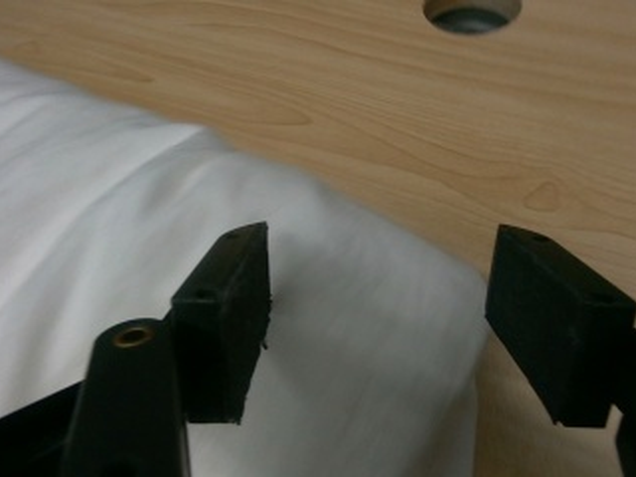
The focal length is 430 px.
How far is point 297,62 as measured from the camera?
0.727 feet

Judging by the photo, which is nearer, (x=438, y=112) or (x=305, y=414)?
(x=305, y=414)

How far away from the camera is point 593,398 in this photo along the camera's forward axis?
70 millimetres

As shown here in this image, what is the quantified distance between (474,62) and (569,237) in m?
0.098

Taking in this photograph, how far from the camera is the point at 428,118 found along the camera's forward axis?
0.188 metres

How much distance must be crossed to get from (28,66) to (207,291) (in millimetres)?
267

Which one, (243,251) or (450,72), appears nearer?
(243,251)

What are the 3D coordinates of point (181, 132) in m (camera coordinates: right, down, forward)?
(-0.061, -0.048, 0.198)

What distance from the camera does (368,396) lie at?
0.366 ft

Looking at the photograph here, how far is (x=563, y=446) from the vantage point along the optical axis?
0.119 metres

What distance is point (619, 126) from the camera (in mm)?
168

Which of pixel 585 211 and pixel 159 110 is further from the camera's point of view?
pixel 159 110

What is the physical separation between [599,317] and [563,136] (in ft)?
0.427

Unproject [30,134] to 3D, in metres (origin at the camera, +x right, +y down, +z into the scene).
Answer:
(-0.138, -0.050, 0.213)

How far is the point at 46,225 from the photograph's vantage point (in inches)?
7.15

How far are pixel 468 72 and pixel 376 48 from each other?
0.048 m

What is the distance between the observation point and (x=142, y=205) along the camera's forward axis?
0.579ft
